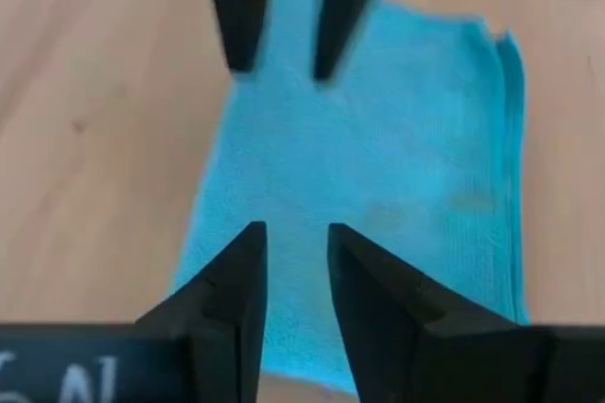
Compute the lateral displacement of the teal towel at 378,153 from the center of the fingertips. Seen from the wrist camera, the teal towel at 378,153 is offset from the fingertips by 0.047m right.
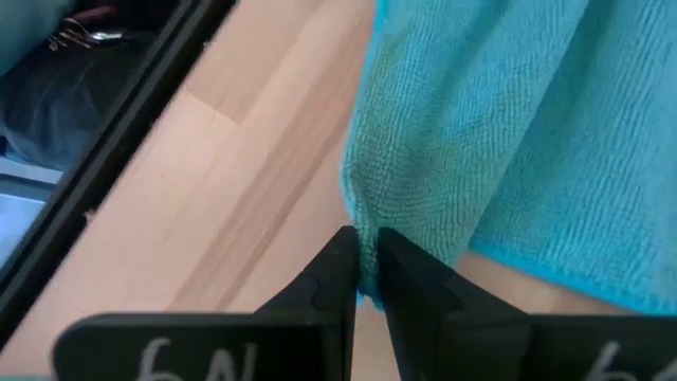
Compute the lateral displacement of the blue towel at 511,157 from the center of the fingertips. Seen from the wrist camera, the blue towel at 511,157 is offset from the fingertips by 0.047m right.
